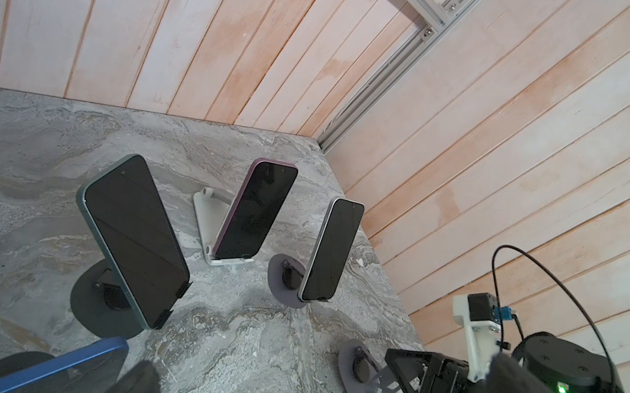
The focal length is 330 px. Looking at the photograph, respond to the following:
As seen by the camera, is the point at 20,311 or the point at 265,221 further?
the point at 265,221

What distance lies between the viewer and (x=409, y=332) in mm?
674

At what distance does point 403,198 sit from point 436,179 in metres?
0.09

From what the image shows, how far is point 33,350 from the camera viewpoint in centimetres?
30.1

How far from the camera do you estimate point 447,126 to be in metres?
0.71

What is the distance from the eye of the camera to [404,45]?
28.59 inches

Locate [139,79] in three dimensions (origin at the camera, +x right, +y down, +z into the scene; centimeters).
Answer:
(-25.9, -16.3, 49.7)

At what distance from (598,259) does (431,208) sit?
29.7 cm

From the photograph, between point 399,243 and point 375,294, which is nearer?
point 375,294

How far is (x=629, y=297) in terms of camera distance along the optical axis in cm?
54.1

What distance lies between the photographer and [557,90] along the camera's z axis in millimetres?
586

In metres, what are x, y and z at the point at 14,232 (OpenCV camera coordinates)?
(-0.296, 0.032, 0.337)

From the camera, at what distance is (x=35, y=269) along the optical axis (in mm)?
332

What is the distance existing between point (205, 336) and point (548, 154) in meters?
0.63

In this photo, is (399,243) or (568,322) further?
(399,243)

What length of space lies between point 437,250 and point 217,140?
1.666ft

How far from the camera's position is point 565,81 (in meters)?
0.58
